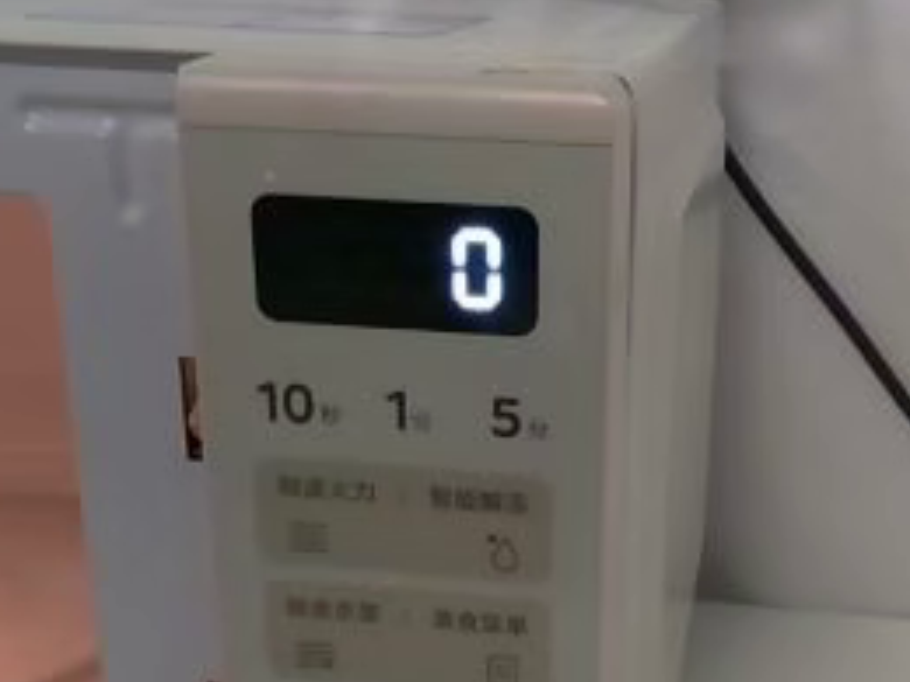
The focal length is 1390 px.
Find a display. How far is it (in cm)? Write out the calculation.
Position in the image: (376, 264)
Opposite edges: (254, 257), (537, 271)
Size in pixels = √((537 - 254)² + (271 - 257)²) = 283 px
Actual size ≈ 5.3 cm
Distance from the camera = focal length · actual size / size in pixels = 1390 · 5.3 / 283 = 26.0 cm
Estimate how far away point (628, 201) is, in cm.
25.0
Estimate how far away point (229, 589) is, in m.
0.28
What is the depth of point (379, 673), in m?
0.29
